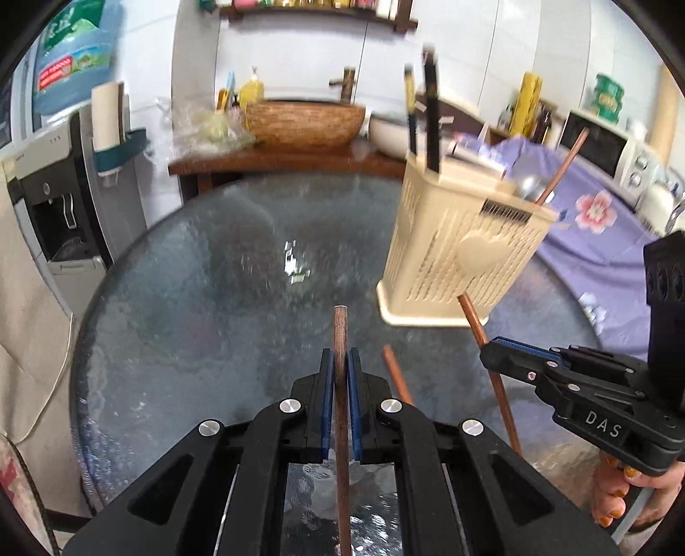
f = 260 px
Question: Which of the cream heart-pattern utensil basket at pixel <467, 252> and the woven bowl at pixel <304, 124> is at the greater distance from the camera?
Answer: Given the cream heart-pattern utensil basket at pixel <467, 252> and the woven bowl at pixel <304, 124>, the farther one from the lens is the woven bowl.

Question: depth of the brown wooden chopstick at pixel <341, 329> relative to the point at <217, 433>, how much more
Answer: From the viewpoint, the brown wooden chopstick at pixel <341, 329> is farther than the point at <217, 433> by approximately 0.061 m.

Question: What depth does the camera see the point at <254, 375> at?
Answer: Measured from the camera, the point at <254, 375> is 0.206 m away.

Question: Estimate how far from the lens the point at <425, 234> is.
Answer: Seen from the camera, the point at <425, 234> lies at a depth of 0.190 m.

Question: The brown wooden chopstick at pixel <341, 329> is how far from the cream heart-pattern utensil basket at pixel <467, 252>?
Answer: The estimated distance from the brown wooden chopstick at pixel <341, 329> to the cream heart-pattern utensil basket at pixel <467, 252> is 0.139 m.

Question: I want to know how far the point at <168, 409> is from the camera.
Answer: In camera coordinates, the point at <168, 409> has a depth of 0.165 m.

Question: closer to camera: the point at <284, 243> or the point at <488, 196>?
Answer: The point at <284, 243> and the point at <488, 196> differ in depth, and the closer of them is the point at <488, 196>.

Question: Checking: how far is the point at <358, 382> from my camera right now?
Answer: Along the camera's viewing axis, the point at <358, 382> is 0.091 m out.

